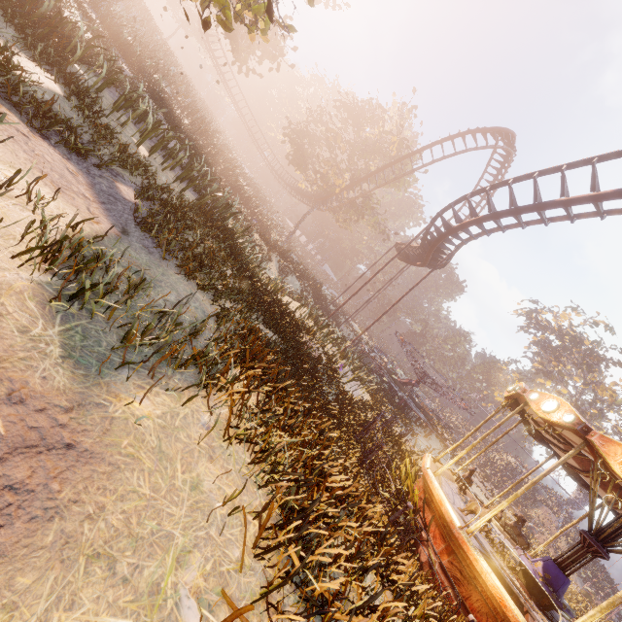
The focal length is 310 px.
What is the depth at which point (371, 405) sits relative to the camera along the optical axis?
15891 millimetres

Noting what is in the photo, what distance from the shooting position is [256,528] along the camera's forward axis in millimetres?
2578

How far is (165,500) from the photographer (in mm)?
2127

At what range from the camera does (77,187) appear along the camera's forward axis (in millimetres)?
4609

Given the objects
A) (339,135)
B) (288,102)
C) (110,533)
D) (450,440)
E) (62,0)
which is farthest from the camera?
(288,102)

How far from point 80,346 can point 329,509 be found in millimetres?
2617

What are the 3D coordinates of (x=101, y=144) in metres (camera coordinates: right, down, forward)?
(-4.22, -3.36, 6.27)

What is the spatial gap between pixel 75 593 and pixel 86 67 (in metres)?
13.1

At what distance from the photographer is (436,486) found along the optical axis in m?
8.31

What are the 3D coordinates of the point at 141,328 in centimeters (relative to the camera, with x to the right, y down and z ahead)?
(-182, 18, 334)

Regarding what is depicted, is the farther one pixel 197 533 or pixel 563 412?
pixel 563 412

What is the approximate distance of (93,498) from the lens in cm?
179

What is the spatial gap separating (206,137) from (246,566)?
33.3 metres

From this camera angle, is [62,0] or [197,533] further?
[62,0]

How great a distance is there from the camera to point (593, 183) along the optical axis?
11.0 m

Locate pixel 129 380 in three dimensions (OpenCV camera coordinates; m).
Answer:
(-1.55, 0.59, 2.66)

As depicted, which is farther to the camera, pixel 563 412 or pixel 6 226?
pixel 563 412

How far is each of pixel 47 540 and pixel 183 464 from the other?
1.01 metres

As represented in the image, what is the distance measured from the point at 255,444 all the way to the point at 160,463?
1.10m

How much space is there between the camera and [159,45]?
94.6 ft

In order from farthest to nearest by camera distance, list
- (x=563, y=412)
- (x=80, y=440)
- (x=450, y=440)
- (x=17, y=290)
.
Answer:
(x=450, y=440)
(x=563, y=412)
(x=17, y=290)
(x=80, y=440)

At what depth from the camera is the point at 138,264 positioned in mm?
4375

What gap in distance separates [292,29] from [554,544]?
5322 cm
